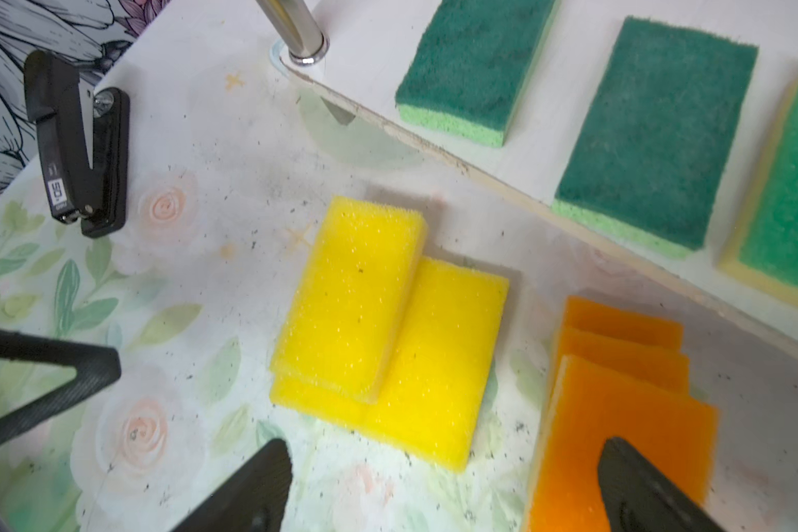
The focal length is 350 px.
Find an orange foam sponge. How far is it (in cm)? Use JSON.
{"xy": [594, 317], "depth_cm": 21.5}
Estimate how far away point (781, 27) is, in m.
0.203
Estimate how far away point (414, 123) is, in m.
0.220
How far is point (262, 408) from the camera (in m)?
0.251
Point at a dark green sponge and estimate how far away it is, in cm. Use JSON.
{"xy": [460, 89], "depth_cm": 19.6}
